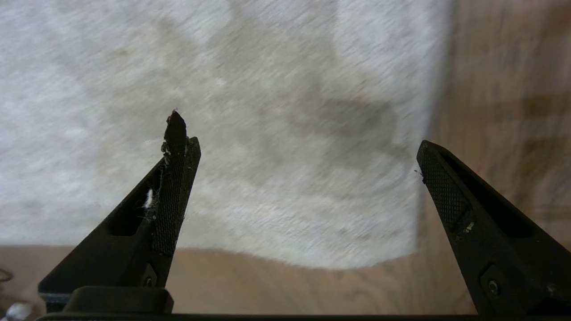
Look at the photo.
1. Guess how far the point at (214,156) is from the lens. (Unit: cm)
around 29.6 centimetres
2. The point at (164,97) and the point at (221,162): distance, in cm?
around 8.1 centimetres
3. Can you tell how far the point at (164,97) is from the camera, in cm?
around 25.9 centimetres
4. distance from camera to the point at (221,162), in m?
around 0.296 metres
